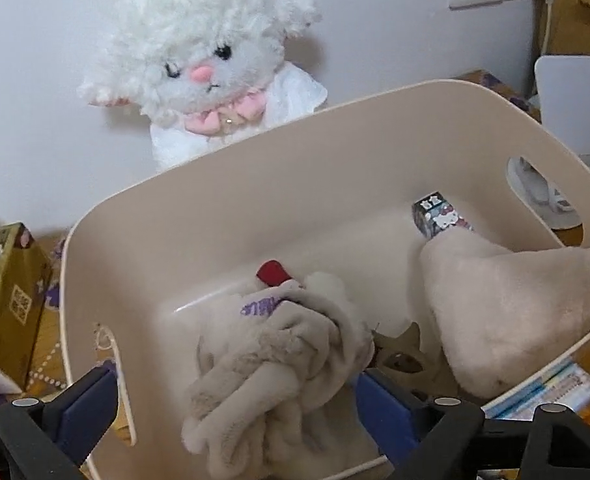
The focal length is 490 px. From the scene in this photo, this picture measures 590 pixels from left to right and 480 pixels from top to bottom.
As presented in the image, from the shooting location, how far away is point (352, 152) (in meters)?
0.337

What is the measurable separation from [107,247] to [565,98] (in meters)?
0.346

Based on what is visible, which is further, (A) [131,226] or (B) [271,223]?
(B) [271,223]

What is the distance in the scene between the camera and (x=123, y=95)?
31.3 cm

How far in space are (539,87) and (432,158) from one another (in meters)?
0.102

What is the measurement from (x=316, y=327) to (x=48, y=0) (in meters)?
0.311

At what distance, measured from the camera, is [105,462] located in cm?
18.3

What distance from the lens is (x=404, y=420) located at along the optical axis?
4.18 inches

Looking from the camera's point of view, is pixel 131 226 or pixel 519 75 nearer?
pixel 131 226

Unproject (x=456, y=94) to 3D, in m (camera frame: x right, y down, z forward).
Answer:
(0.116, -0.102, 0.320)

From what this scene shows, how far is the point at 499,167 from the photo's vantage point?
327 millimetres

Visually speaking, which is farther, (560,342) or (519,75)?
(519,75)

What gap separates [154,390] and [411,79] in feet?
1.373

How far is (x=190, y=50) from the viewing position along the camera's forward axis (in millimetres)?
281

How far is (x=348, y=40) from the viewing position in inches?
17.78

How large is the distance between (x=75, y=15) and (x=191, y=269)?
0.730 ft

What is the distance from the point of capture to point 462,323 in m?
0.245

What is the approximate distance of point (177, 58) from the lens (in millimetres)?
283

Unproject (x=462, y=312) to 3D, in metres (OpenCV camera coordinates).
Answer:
(0.090, 0.038, 0.247)

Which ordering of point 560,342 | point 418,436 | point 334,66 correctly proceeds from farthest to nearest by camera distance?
point 334,66
point 560,342
point 418,436

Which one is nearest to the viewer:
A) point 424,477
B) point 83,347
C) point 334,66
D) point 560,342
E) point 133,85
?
point 424,477

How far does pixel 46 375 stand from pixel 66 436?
291 mm

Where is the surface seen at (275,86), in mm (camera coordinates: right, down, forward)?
(-12, -105, 322)
